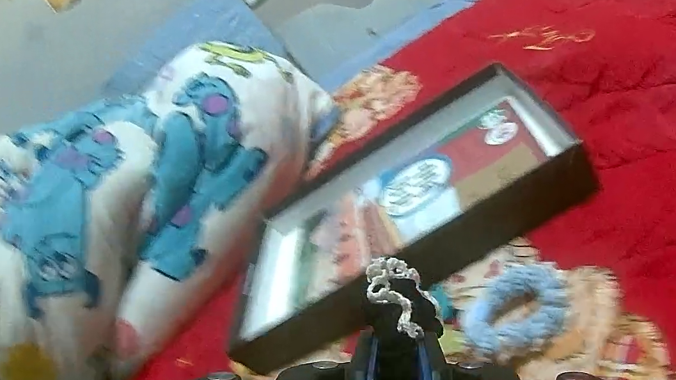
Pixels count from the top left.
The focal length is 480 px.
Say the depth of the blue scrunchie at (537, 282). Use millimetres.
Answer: about 258 millimetres
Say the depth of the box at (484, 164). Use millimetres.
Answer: about 399 millimetres
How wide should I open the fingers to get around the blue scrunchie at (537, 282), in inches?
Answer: about 2.4 inches
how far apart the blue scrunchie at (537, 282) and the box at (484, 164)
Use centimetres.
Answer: about 16.5 centimetres
